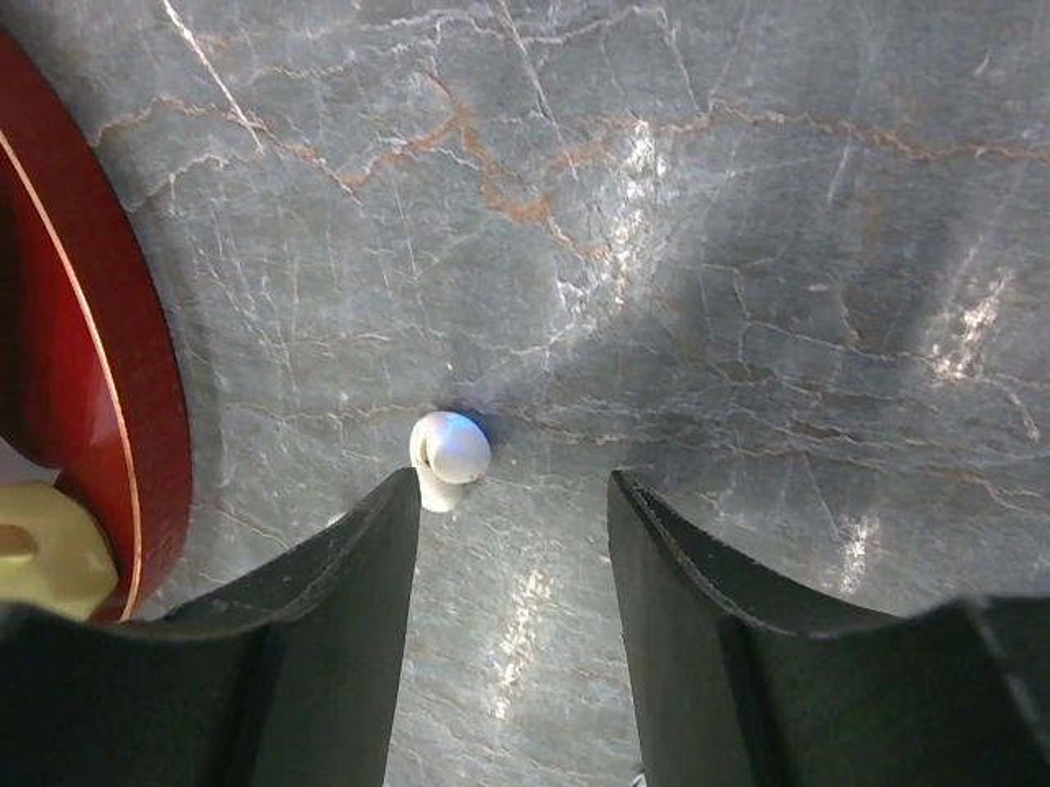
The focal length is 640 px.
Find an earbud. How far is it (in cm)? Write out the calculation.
Location: (450, 451)
Edges: (450, 412), (450, 509)
Apparent size = 509 - 412 = 97 px
Actual size ≈ 2.6 cm
Depth = focal length * actual size / apparent size = 640 * 2.6 / 97 = 17.2 cm
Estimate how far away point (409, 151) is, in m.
0.15
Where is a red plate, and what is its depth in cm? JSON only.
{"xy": [92, 405], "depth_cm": 24.7}
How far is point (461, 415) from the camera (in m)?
0.17
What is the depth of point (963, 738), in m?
0.04
